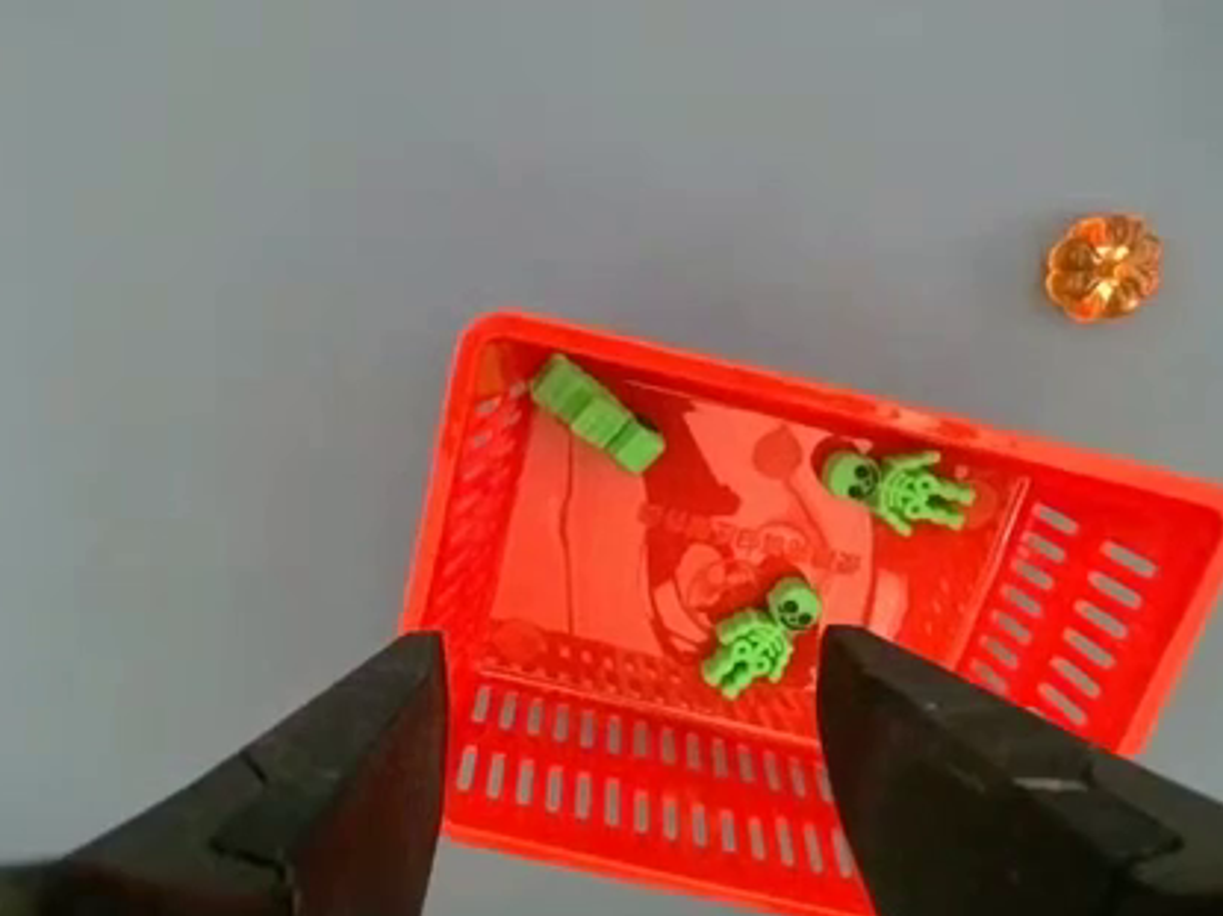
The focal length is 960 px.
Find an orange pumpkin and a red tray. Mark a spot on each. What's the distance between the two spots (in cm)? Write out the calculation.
Orange pumpkin: at (1103, 269), depth ≈ 20.8 cm
Red tray: at (520, 593), depth ≈ 24.4 cm
Offset across the image ≈ 14.9 cm
Depth offset = 24.4 - 20.8 = 3.6 cm
Straight-line distance = sqrt(offset across the image^2 + depth offset^2) = sqrt(14.9^2 + 3.6^2) = 15.3 cm
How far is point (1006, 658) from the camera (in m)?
0.227
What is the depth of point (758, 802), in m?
0.231
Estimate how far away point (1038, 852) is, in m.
0.068
